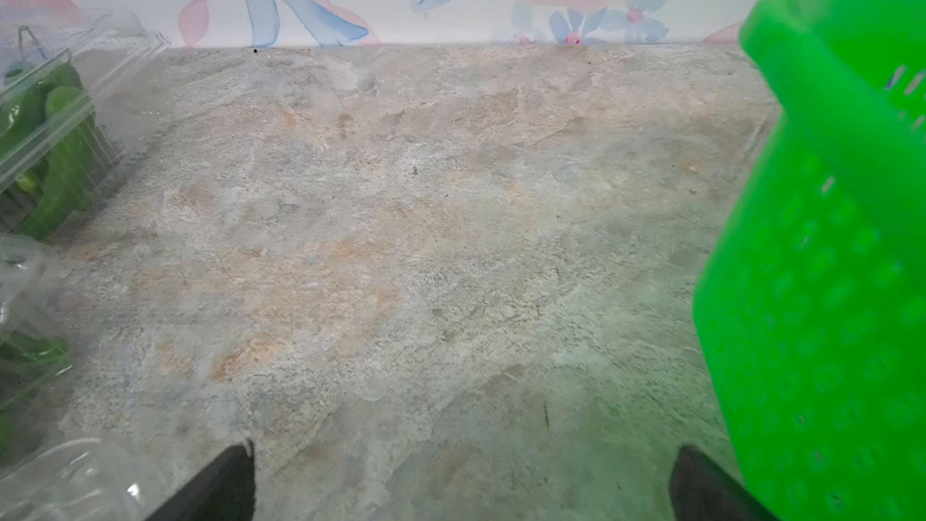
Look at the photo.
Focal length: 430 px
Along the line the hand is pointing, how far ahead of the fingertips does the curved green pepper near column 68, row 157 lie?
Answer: about 16.5 cm
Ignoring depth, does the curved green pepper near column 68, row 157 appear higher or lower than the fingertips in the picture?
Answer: higher
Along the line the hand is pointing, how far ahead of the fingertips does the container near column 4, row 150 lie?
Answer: about 14.0 cm
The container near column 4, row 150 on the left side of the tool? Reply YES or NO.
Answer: YES
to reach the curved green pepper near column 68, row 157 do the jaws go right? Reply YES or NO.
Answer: NO
